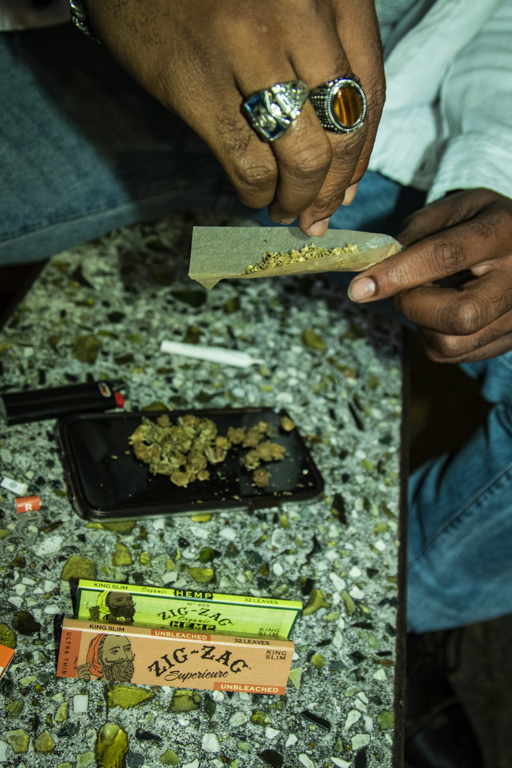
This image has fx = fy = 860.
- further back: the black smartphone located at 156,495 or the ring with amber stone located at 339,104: black smartphone
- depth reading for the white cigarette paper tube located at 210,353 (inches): 21.9
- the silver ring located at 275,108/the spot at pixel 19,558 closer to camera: silver ring located at 275,108
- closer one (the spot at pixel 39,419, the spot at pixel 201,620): spot at pixel 201,620
